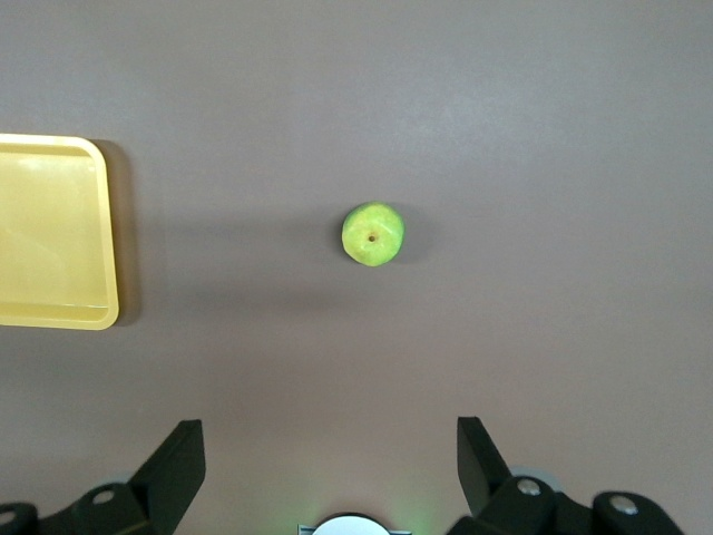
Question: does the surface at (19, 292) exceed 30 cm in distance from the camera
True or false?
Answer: True

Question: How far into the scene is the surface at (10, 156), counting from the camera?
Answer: Close to 58.4 cm.

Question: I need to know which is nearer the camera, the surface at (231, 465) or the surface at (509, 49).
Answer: The surface at (509, 49) is in front.

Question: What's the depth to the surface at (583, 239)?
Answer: 56.7 cm from the camera.

